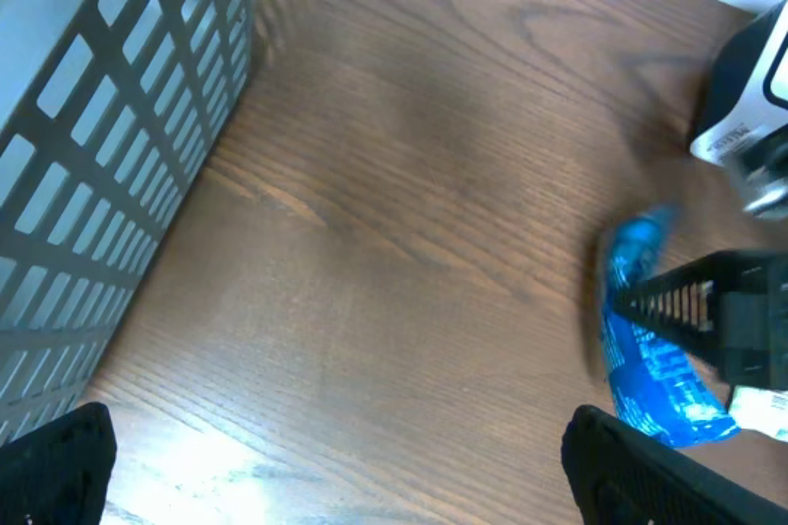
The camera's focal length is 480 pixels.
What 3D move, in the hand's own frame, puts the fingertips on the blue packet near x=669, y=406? Right 23.0 centimetres, down 15.9 centimetres and forward 17.7 centimetres.
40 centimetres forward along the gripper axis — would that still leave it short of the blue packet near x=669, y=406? No.
